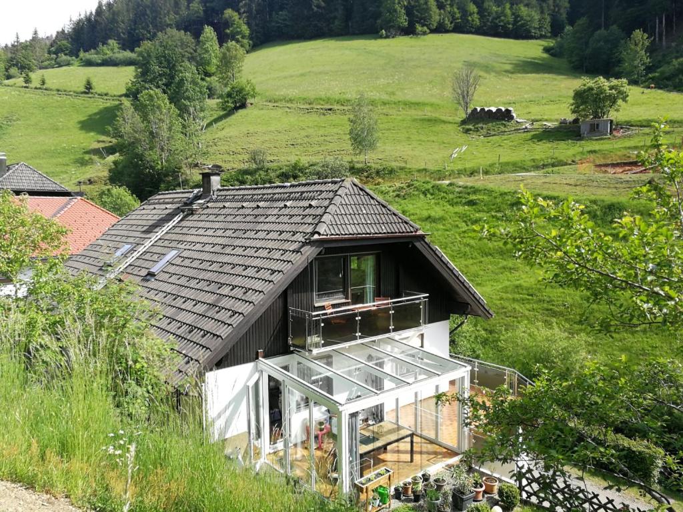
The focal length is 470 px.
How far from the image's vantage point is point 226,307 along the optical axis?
9.21 meters

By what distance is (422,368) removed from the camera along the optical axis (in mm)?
9859

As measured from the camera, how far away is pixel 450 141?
52.3 m

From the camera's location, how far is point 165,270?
12.1 m

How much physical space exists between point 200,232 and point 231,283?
3.80 metres

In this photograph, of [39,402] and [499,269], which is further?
[499,269]

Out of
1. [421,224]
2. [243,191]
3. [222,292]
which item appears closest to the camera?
[222,292]

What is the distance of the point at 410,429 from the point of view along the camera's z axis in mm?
11586

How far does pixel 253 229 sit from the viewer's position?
1168cm

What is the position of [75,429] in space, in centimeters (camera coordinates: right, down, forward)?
(-222, 145, 395)

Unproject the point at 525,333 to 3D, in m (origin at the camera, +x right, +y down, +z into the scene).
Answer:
(5.85, 2.45, 15.10)

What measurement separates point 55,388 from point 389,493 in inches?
246

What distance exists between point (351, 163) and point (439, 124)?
65.5 ft

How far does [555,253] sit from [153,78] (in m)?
80.7

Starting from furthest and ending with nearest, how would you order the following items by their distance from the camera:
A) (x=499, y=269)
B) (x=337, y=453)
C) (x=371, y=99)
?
1. (x=371, y=99)
2. (x=499, y=269)
3. (x=337, y=453)

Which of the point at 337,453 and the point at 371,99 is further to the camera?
the point at 371,99

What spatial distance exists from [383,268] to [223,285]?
12.9 ft

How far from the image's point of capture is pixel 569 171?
33750mm

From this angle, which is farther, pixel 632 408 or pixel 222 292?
pixel 222 292

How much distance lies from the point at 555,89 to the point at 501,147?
110 ft

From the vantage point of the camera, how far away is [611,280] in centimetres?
393

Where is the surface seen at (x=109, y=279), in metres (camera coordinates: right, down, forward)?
(-4.02, 0.41, 8.20)

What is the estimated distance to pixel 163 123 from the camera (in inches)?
1991
